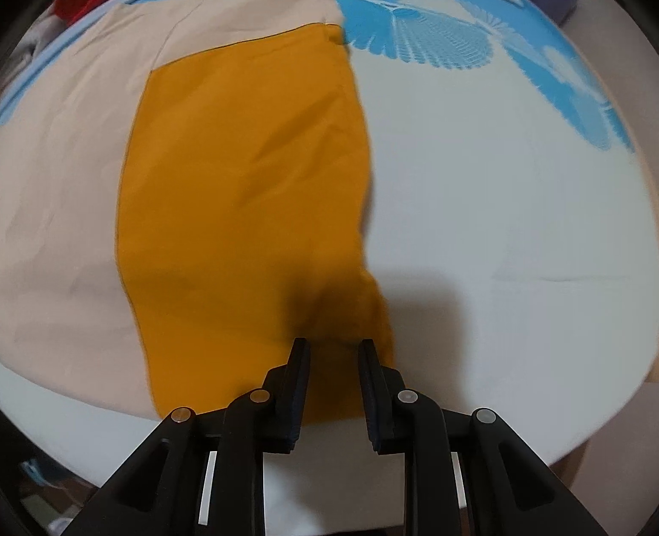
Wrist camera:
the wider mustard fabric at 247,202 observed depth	11.4 centimetres
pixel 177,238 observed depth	10.7 centimetres
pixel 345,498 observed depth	12.4 centimetres
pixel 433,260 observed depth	14.6 centimetres
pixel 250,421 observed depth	6.2 centimetres
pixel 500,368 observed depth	14.0 centimetres
